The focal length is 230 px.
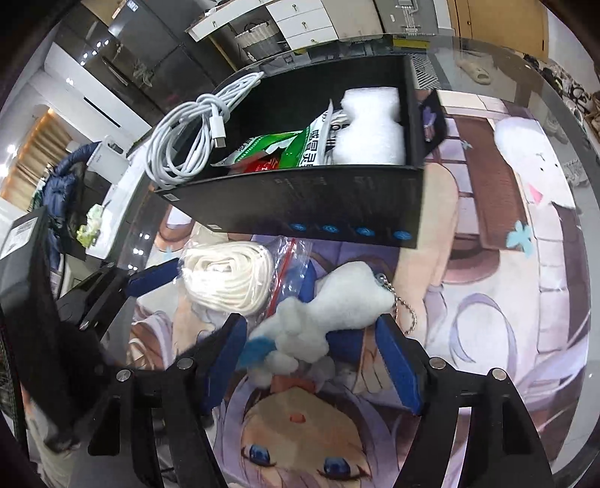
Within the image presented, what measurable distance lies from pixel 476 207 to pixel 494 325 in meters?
0.078

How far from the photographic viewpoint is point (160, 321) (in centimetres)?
19.5

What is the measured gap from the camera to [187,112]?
11.5 centimetres

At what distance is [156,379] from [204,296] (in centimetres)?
10.0

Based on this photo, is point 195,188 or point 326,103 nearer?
point 195,188

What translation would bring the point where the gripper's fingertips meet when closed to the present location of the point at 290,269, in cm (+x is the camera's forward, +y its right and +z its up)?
(3.0, -1.6, 3.0)

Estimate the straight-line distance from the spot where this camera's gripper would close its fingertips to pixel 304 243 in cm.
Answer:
5.9

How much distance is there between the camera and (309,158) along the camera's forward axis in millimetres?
140

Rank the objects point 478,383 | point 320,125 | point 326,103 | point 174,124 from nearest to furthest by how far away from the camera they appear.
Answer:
point 478,383 < point 174,124 < point 320,125 < point 326,103

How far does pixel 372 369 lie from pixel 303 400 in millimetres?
48

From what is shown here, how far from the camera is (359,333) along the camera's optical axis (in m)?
0.129

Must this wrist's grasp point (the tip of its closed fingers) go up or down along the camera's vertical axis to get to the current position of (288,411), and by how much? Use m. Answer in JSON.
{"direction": "down", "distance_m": 0.062}

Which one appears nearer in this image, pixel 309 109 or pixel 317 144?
pixel 317 144

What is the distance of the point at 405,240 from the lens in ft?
0.409

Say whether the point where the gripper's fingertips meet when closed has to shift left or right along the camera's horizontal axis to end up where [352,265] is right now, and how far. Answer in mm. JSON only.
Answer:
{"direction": "right", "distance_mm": 22}

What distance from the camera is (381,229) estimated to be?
0.121 metres

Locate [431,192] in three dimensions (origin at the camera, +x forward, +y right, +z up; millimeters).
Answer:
(141, 84, 47)

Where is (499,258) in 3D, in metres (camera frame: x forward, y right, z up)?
(0.109, 0.119, 0.001)

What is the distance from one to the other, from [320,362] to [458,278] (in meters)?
0.098

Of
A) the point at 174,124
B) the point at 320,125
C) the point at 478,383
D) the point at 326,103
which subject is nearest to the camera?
the point at 478,383

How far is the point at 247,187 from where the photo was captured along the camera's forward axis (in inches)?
4.35

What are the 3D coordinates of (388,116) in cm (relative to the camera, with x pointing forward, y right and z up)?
(11.1, 4.6, 8.4)

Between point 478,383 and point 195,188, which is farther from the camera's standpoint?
point 195,188

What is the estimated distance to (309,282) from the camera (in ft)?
0.497

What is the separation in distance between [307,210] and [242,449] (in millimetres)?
176

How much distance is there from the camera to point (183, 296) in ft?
0.632

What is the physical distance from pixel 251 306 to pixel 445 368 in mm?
122
